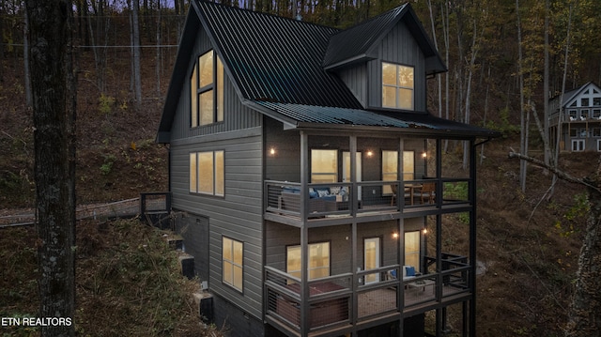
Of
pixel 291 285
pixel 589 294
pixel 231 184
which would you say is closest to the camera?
pixel 589 294

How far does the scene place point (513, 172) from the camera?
92.7ft

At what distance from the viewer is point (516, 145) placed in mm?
33594

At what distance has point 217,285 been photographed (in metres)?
13.5

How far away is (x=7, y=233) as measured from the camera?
13.0 meters

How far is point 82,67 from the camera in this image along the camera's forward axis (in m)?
33.9

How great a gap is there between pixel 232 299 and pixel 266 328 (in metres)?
2.13

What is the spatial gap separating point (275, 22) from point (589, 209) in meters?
12.9

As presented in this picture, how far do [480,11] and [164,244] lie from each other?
2654 centimetres

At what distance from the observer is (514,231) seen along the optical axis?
72.0ft

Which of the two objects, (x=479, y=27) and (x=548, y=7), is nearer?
(x=548, y=7)

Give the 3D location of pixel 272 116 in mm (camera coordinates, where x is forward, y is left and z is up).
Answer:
(9477, 713, 1329)

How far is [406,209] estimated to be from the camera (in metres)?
11.8

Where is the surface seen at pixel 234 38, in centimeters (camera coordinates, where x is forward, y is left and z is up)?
(1308, 235, 463)

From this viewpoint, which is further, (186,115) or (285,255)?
(186,115)

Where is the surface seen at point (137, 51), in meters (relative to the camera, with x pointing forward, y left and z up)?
(26.73, 11.82, 8.52)

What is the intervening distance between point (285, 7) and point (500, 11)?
18.7 metres

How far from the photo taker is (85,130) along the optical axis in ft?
78.0

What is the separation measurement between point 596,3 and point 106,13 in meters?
49.1

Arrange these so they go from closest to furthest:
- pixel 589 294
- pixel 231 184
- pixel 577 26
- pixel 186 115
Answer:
pixel 589 294 → pixel 231 184 → pixel 186 115 → pixel 577 26

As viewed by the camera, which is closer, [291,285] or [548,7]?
[291,285]

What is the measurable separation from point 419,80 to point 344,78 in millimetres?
3087

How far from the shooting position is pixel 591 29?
2612 cm
